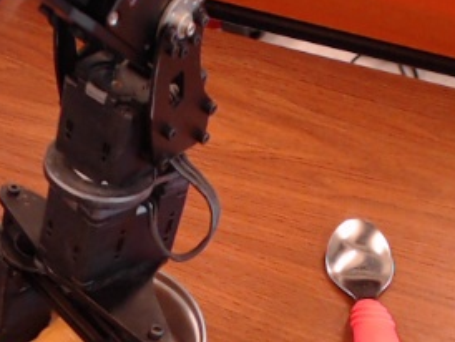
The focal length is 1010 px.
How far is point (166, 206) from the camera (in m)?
0.373
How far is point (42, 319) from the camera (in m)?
0.439
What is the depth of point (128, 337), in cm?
37.3
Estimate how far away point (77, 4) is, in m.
0.273
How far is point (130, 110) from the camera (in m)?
0.322
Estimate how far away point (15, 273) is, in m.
0.402
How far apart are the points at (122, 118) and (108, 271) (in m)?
0.070
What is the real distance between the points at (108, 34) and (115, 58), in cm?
6.0
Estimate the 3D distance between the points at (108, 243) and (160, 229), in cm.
2.5
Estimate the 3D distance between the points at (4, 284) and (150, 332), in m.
0.077
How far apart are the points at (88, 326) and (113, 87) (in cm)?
9.8
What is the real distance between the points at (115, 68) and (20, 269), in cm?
10.5
